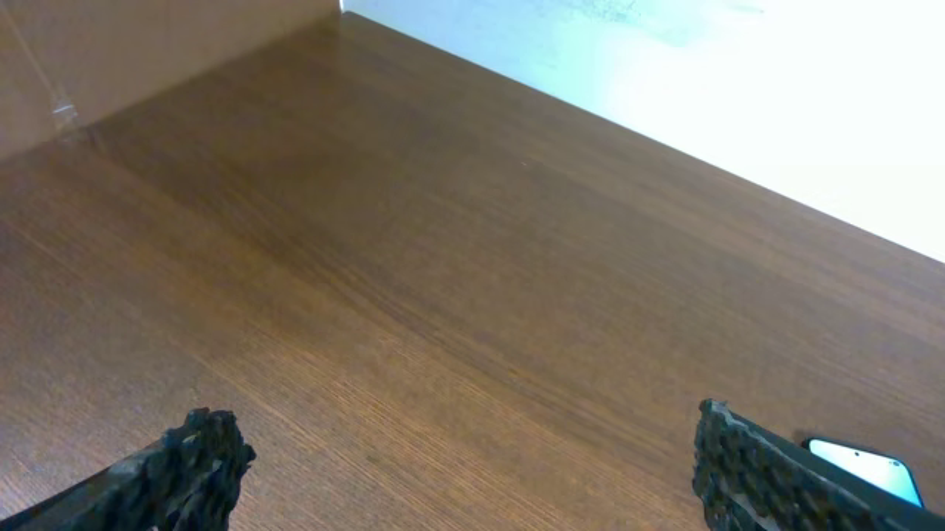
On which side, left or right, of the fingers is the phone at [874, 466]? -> Pretty sure it's right.
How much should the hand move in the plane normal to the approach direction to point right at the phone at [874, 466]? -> Move 29.5 cm right and 21.3 cm down.
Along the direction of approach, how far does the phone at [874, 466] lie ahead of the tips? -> About 17.8 cm, forward only.
